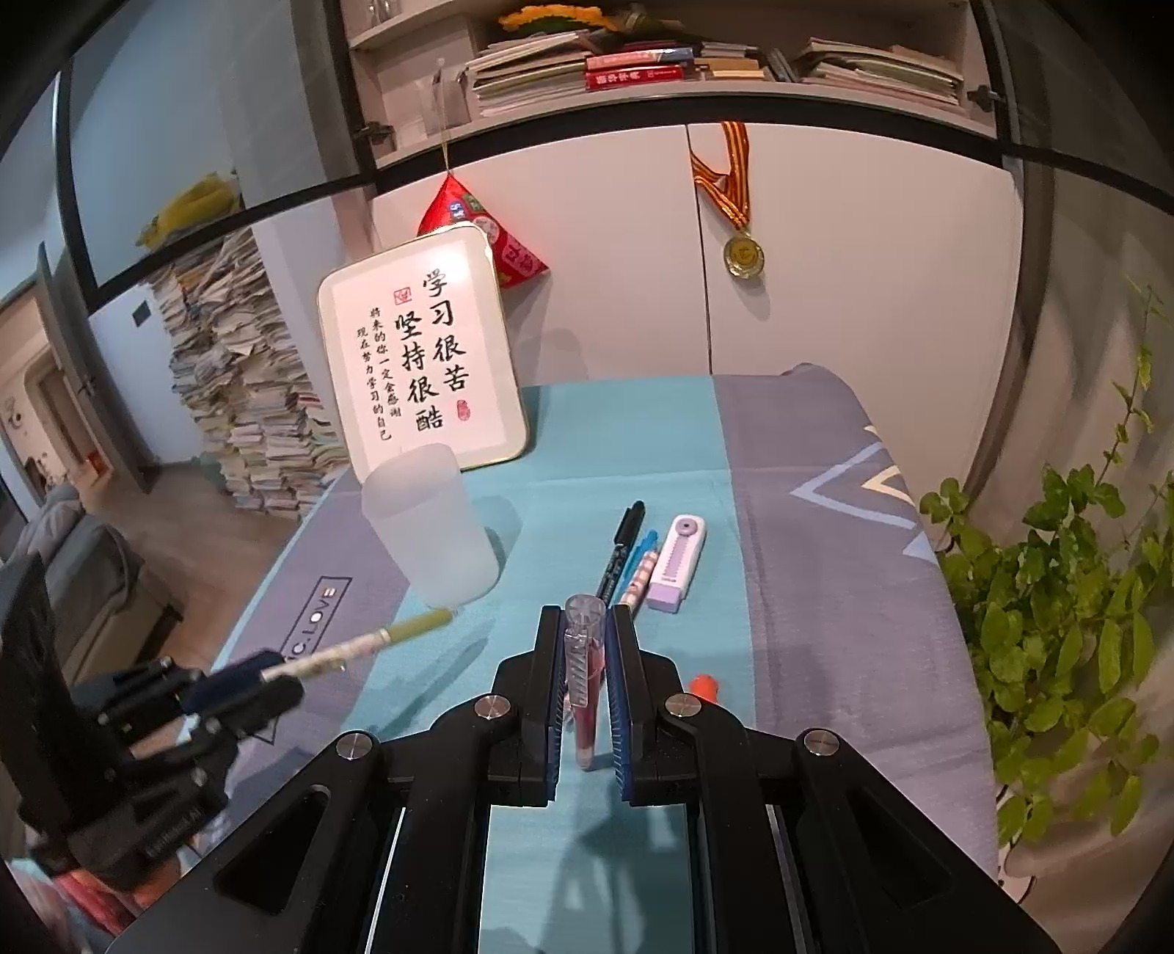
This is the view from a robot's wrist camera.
<question>When the wrist drifts left in the image from above the gold medal at 743,253, is it going away from or toward the red packet at 454,203?</question>
<answer>toward</answer>
<question>Would a hand coming straight in from the right edge of the frame pass the gold medal at 743,253's horizontal position before reaching the red packet at 454,203's?</question>
<answer>yes</answer>
<question>A time-of-flight sensor at the camera times light round trips. Which gives the longer round trip: the frosted cup at 417,508 or the gold medal at 743,253?</question>
<answer>the gold medal</answer>
<question>Suppose the photo is turned upside down. Does the gold medal at 743,253 end up nearer the top than the frosted cup at 417,508?</question>
<answer>no</answer>
